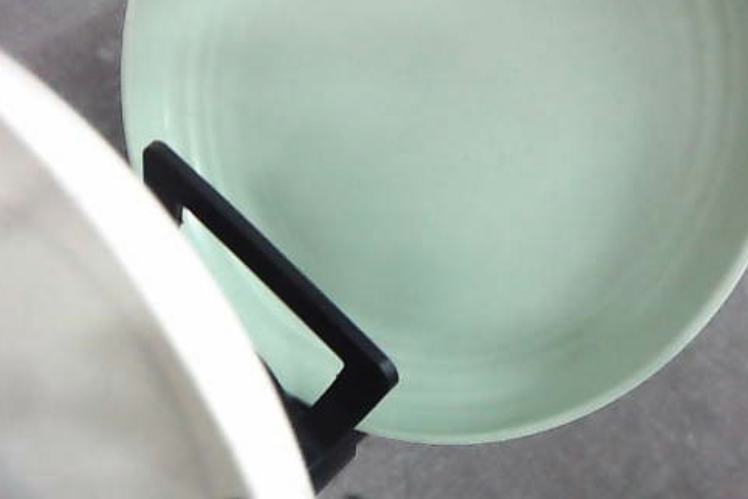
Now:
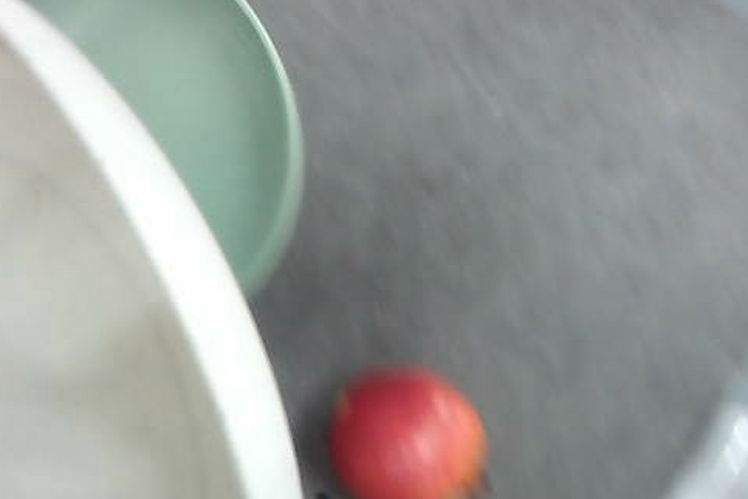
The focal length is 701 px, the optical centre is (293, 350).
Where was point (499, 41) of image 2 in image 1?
out of view
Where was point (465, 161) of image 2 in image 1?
out of view
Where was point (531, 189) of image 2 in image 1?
out of view
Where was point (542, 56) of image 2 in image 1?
out of view
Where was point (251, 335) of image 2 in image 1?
moved
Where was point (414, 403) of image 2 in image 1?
out of view
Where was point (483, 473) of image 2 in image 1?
out of view
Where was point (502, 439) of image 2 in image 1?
out of view
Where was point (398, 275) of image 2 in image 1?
[718, 375]
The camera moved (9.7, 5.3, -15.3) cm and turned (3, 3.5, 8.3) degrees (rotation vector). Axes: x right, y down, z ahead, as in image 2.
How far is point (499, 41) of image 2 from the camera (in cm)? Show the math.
Same point in image 1: out of view, so can't triangulate
Depth by eye ≈ 58.1 cm
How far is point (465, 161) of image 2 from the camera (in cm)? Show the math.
Same point in image 1: out of view, so can't triangulate
Depth by eye ≈ 52.2 cm
